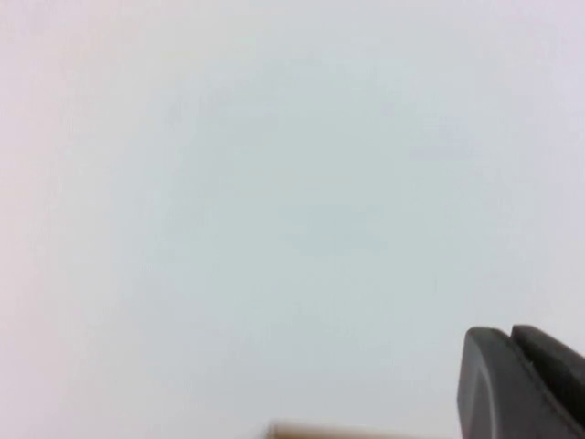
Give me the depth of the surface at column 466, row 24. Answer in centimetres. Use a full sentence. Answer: The z-distance from the camera to the surface at column 466, row 24 is 44 centimetres.
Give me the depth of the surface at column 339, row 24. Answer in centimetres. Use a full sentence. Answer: The z-distance from the camera to the surface at column 339, row 24 is 44 centimetres.
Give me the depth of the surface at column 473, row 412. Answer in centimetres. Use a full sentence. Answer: The z-distance from the camera to the surface at column 473, row 412 is 10 centimetres.
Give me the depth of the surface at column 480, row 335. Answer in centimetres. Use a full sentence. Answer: The z-distance from the camera to the surface at column 480, row 335 is 11 centimetres.
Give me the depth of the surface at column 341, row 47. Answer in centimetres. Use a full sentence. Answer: The z-distance from the camera to the surface at column 341, row 47 is 44 centimetres.
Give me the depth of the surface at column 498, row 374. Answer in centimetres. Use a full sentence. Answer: The z-distance from the camera to the surface at column 498, row 374 is 9 centimetres.
